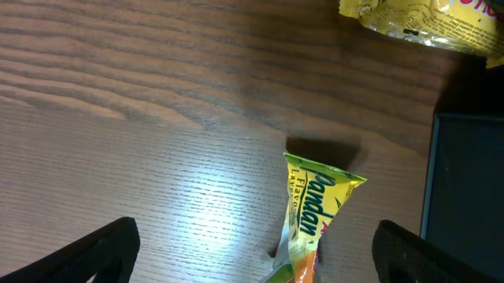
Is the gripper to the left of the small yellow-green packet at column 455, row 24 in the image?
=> yes
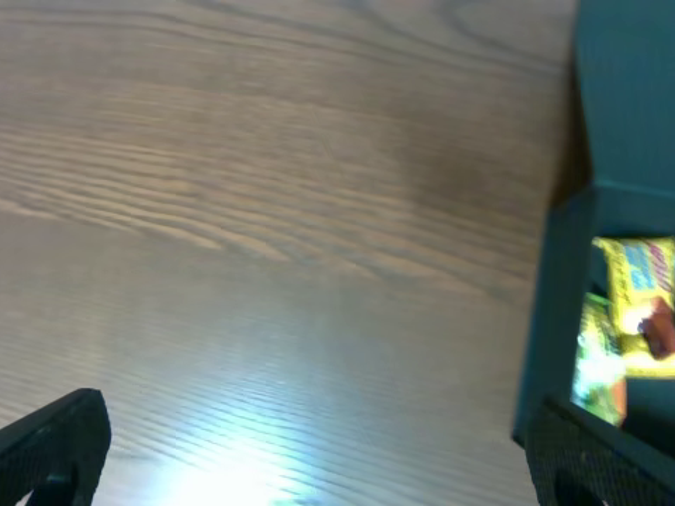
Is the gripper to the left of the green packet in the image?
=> yes
